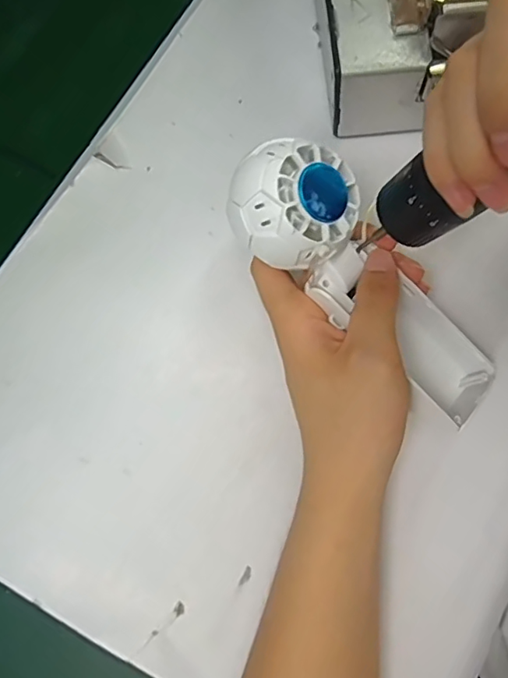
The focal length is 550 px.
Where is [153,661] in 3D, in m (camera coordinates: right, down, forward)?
(-0.046, 0.164, 0.324)

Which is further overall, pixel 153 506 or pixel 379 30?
pixel 153 506

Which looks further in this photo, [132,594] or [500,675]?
[500,675]

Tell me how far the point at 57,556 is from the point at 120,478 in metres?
0.048

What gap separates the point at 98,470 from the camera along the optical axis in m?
0.335

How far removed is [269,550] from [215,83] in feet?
0.929

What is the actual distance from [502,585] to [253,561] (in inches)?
5.61

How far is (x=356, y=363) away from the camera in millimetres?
247

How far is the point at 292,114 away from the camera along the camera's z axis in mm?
339

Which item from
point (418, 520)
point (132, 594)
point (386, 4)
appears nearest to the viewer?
point (386, 4)

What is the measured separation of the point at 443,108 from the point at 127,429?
24.7 centimetres

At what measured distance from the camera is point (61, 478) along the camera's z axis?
336 mm

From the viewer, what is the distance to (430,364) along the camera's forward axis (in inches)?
11.97

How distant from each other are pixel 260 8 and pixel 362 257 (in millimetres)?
192

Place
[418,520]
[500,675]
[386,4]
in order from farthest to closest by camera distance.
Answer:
[500,675]
[418,520]
[386,4]

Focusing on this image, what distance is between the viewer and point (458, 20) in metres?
0.241

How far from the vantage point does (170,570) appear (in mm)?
328

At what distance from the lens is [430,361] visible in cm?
30.4

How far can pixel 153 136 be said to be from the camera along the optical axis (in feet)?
1.138

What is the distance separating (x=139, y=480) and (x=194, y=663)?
9.8 cm

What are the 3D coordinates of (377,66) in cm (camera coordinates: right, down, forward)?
(6.2, -13.8, 25.8)

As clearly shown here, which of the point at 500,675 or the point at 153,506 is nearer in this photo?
the point at 153,506

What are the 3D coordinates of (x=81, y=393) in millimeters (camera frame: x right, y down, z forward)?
(-92, 27, 340)
